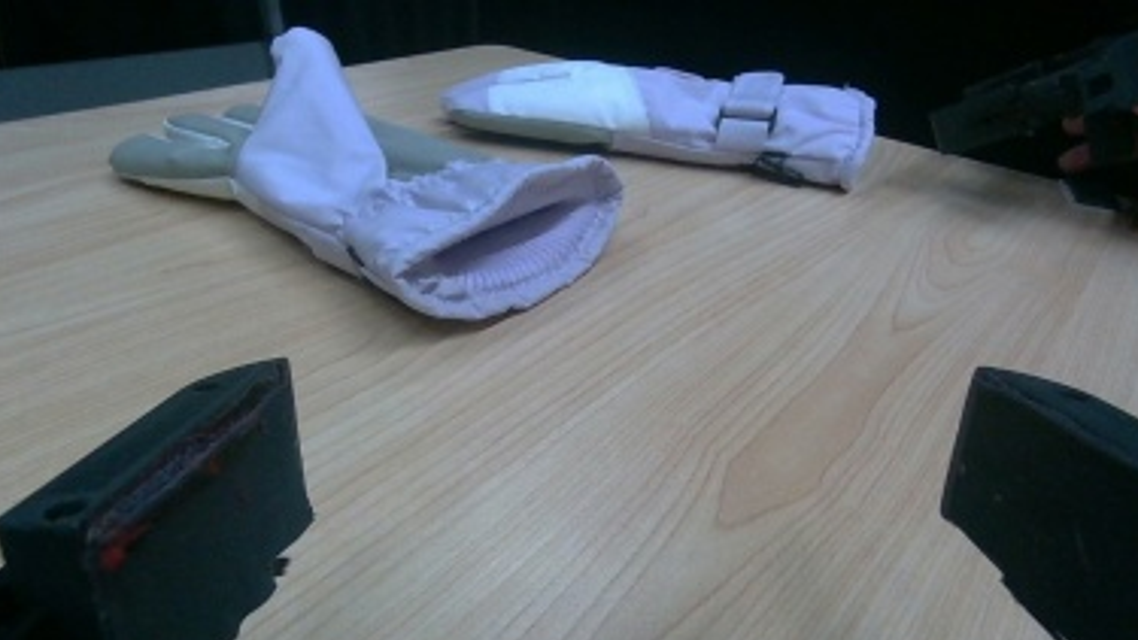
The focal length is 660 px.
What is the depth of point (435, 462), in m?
0.180
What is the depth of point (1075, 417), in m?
0.071
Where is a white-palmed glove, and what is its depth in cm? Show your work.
Position in the image: (757, 122)
Endpoints: (481, 76), (870, 143)
Span in pixels = √((870 − 481)² + (143 − 76)²) = 395 px
Real span ≈ 22.6 cm
Depth = focal length × real span / span in pixels = 660 × 22.6 / 395 = 37.8 cm
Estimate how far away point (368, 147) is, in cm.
27.7
